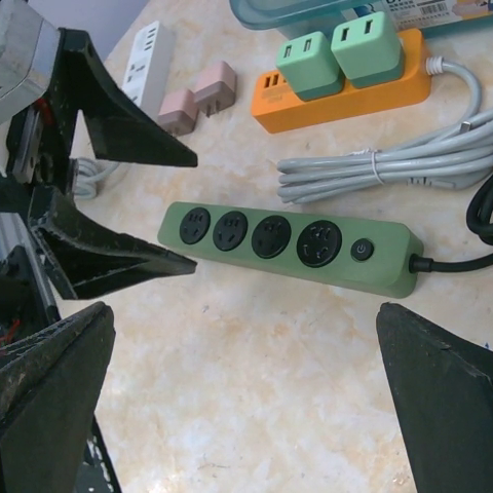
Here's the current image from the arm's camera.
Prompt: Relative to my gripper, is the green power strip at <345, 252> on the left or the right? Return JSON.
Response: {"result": "right"}

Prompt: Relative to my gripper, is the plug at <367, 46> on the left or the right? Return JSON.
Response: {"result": "right"}

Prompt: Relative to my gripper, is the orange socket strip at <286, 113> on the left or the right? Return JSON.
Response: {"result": "right"}

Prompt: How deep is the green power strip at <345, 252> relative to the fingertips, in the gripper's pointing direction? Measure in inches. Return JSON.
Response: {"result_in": 5}

